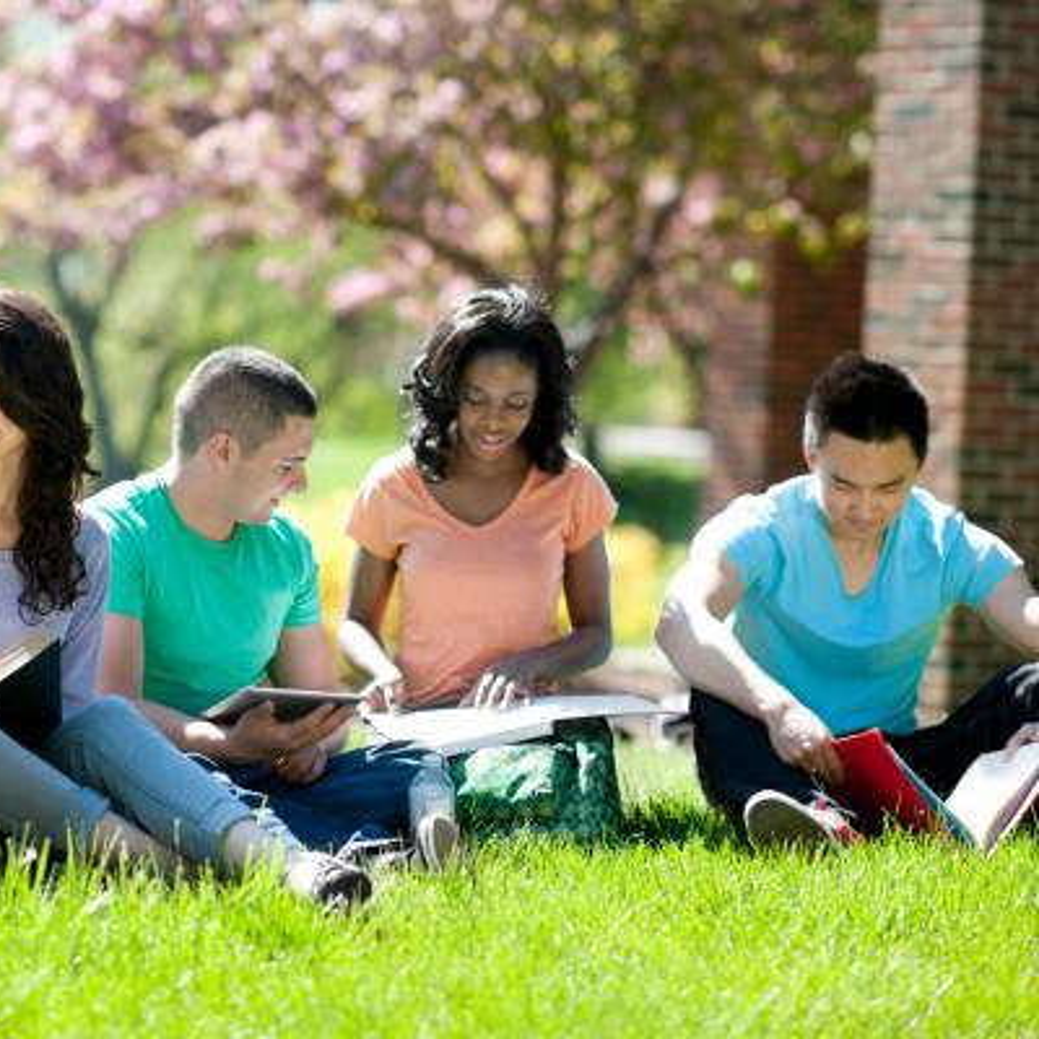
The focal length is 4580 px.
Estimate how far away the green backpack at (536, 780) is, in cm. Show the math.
Endpoints: (453, 779), (618, 780)
Actual span ≈ 36.9 cm
Span in the image = √((618 − 453)² + (780 − 779)²) = 165 px
Distance = focal length × actual span / span in the image = 4580 × 36.9 / 165 = 1024.3 cm
